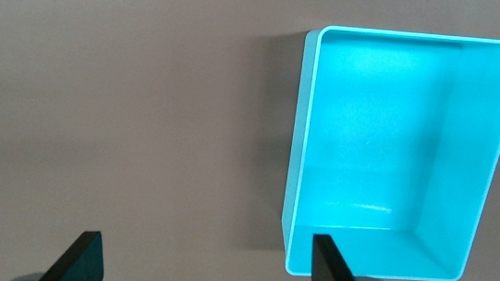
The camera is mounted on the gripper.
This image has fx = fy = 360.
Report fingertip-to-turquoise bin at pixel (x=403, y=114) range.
44 cm
